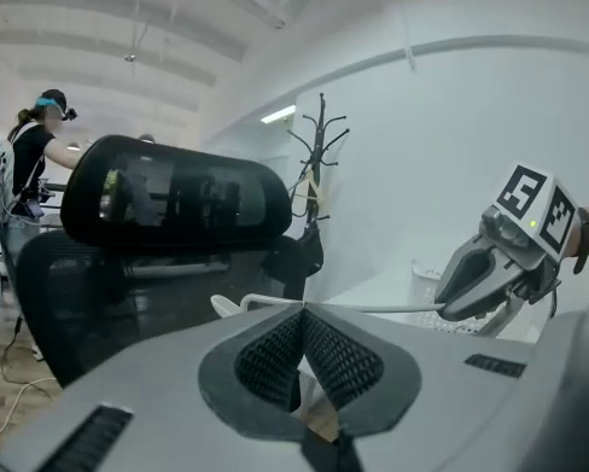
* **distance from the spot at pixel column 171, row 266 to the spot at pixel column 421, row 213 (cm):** 101.3
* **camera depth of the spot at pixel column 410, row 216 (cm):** 84.5
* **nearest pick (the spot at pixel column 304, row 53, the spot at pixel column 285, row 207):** spot at pixel column 285, row 207
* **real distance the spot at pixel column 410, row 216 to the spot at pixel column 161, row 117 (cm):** 596.4
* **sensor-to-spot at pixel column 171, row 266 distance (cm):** 26.1
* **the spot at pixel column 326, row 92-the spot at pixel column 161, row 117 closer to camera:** spot at pixel column 326, row 92
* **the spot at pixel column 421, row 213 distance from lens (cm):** 80.6
